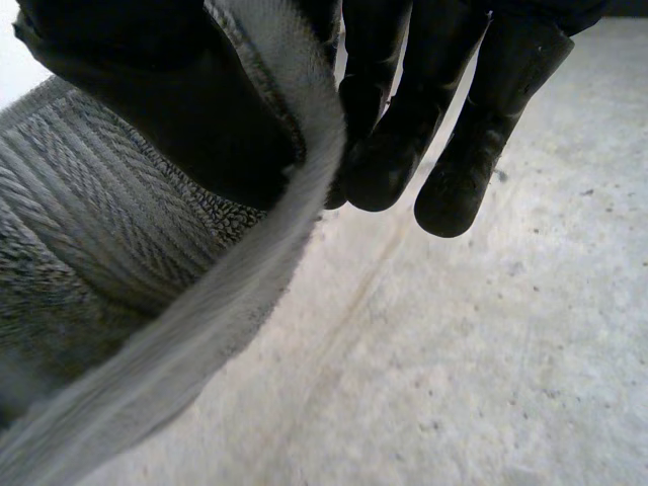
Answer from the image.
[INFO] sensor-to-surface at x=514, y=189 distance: 29.8 inches
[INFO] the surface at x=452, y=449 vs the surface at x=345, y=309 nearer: The surface at x=452, y=449
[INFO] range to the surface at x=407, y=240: 28.7 inches
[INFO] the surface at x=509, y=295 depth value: 24.3 inches
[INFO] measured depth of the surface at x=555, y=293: 23.8 inches
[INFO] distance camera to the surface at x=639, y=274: 23.4 inches
